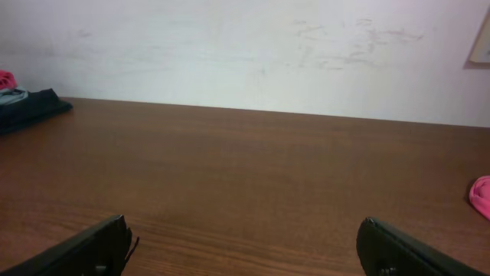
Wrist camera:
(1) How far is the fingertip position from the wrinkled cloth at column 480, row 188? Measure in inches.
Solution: 17.1
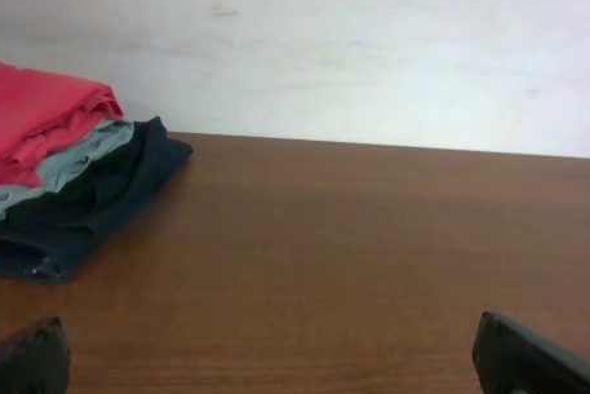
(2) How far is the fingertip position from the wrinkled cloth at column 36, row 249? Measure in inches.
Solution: 12.4
